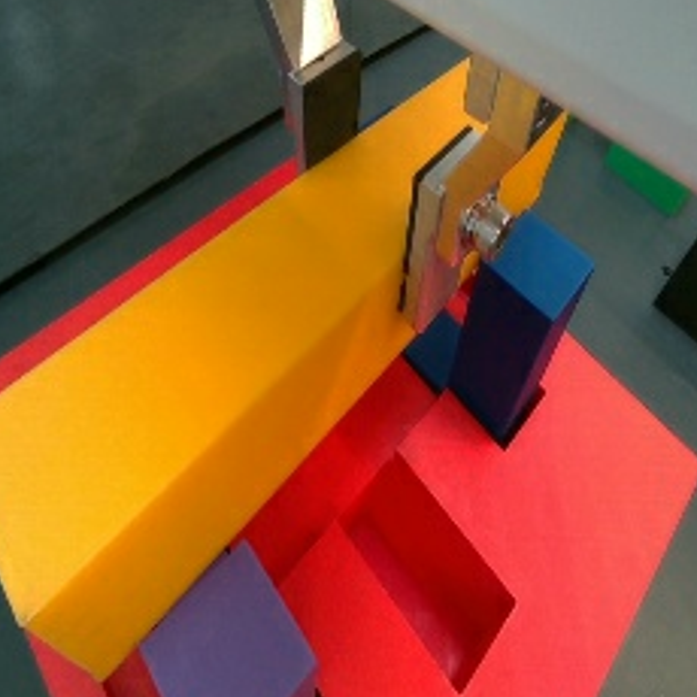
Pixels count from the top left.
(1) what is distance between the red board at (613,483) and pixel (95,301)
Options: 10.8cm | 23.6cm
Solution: 23.6cm
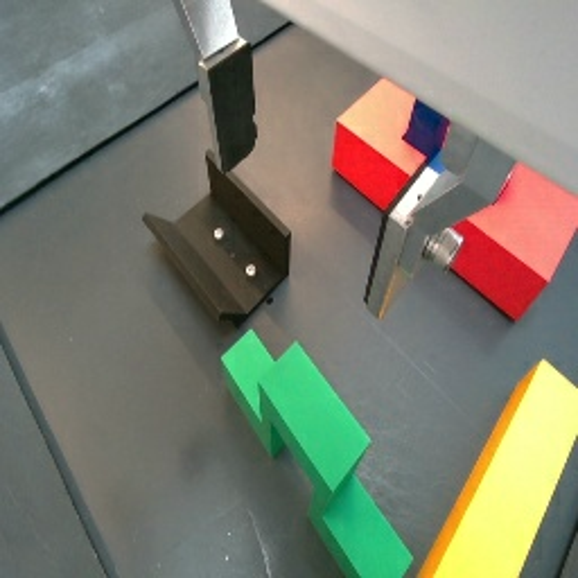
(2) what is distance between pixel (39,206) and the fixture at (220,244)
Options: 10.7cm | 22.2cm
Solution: 22.2cm
